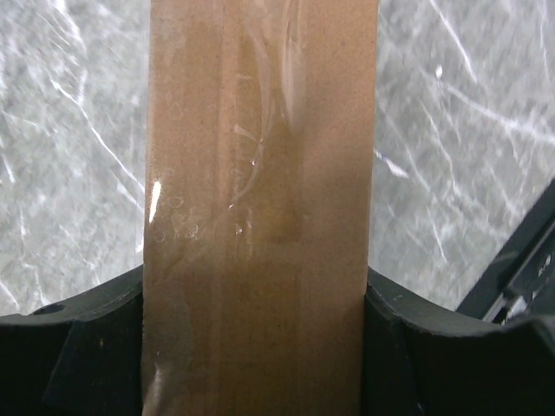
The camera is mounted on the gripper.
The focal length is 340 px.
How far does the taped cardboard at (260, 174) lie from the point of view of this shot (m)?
It's about 0.099 m away.

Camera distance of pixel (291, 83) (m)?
Depth: 0.099 m.

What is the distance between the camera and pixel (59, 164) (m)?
Its depth is about 0.275 m.

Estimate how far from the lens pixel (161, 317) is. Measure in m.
That's 0.097 m.

